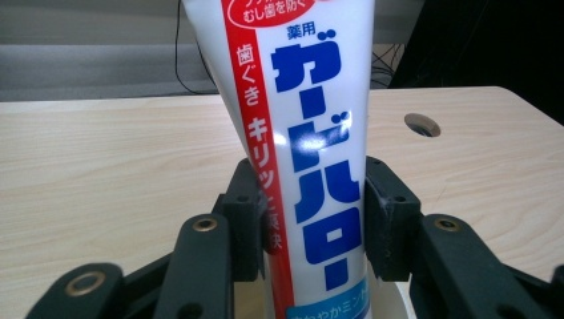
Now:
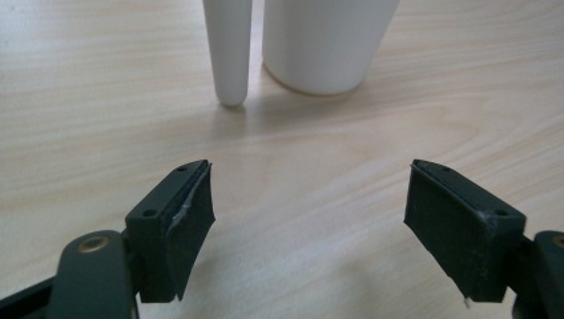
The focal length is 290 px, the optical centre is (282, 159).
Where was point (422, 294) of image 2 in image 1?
out of view
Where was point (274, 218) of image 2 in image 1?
out of view
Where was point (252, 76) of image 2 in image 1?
out of view
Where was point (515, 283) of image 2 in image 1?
on the gripper
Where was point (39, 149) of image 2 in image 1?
out of view
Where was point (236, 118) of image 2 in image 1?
out of view
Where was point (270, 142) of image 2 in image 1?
out of view
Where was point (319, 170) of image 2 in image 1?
out of view
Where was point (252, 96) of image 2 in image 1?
out of view
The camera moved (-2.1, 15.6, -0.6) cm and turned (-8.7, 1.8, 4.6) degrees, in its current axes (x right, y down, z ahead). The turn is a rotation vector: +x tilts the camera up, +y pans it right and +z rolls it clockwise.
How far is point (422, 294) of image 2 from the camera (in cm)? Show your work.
Match in image 1: out of view, so can't triangulate
Depth ~ 11.9 cm
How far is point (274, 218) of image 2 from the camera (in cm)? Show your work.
Match in image 1: out of view, so can't triangulate
Depth ~ 13.0 cm
